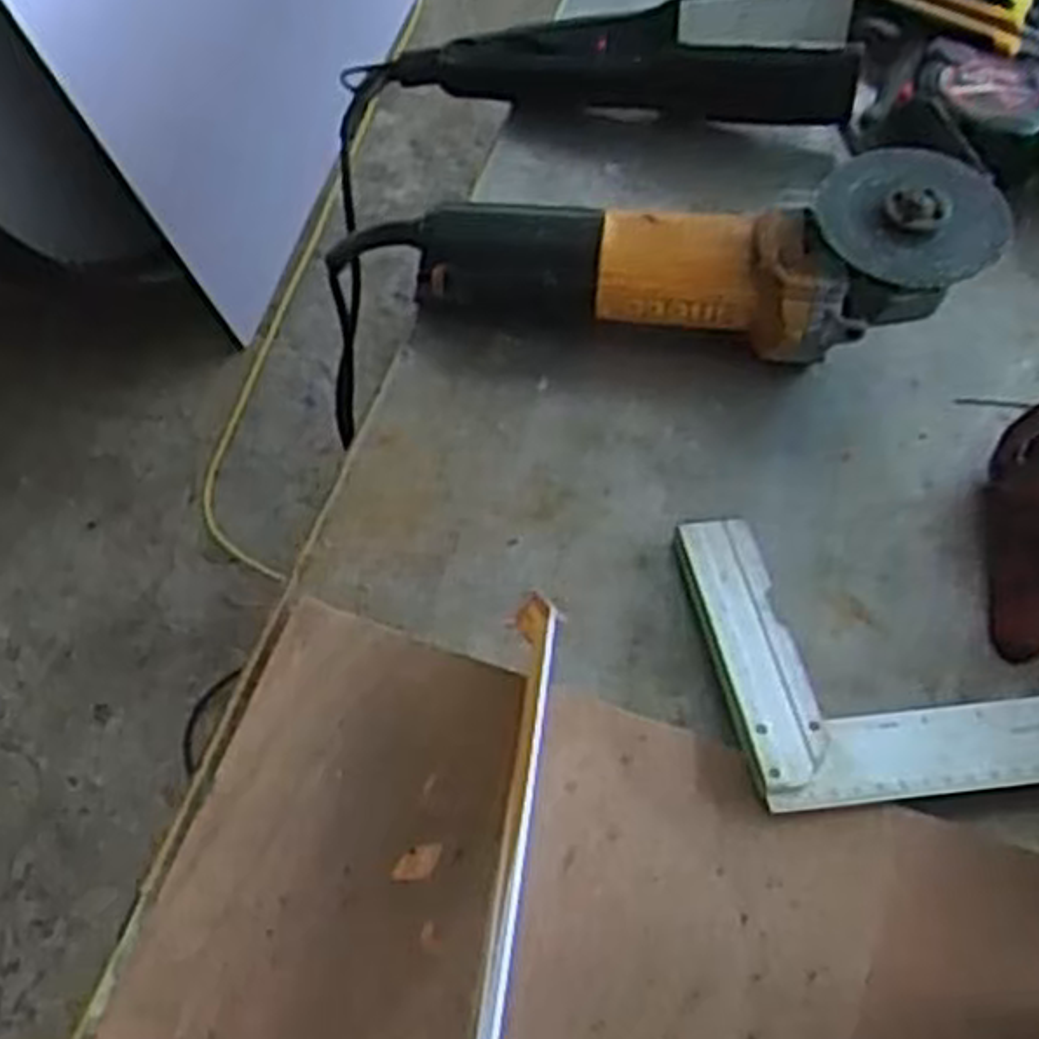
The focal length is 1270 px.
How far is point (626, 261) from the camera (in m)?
0.636
